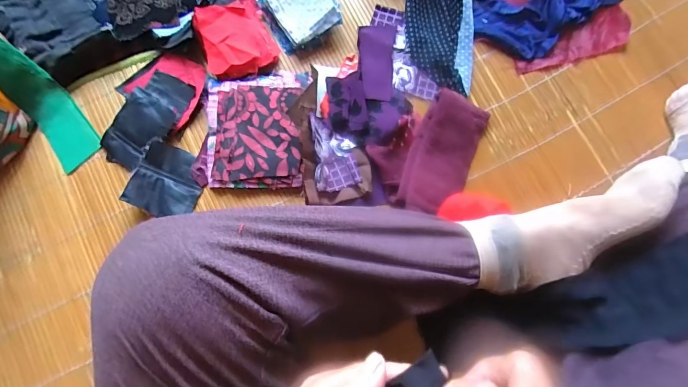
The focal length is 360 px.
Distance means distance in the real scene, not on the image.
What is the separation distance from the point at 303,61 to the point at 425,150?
0.18 m

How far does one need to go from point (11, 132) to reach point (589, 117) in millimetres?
648

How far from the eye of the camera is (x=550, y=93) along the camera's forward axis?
1.453 feet

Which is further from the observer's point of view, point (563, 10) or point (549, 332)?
point (563, 10)

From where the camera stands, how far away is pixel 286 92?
0.40 m

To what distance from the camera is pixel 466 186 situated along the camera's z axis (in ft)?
1.38

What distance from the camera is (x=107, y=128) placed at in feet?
1.30

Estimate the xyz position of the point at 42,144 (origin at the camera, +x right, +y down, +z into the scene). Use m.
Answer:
(-0.337, -0.055, 0.408)

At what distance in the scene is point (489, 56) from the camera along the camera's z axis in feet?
1.46

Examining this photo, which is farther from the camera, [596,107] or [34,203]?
[596,107]

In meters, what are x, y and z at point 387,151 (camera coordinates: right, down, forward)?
(0.049, -0.047, 0.409)

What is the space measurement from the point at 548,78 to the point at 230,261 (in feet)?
1.39

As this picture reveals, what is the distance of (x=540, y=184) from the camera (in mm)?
424

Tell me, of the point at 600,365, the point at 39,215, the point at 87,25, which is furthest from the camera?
the point at 87,25

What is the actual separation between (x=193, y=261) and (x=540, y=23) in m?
0.48

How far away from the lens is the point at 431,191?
405 mm

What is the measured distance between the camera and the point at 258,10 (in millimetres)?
441

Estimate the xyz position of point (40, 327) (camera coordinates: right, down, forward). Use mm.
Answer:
(-307, 135, 368)

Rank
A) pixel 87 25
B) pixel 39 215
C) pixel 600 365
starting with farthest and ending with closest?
pixel 87 25 → pixel 39 215 → pixel 600 365

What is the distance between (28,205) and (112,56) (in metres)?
0.19

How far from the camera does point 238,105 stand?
1.300 ft

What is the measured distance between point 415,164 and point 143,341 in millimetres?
301

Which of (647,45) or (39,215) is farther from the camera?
(647,45)
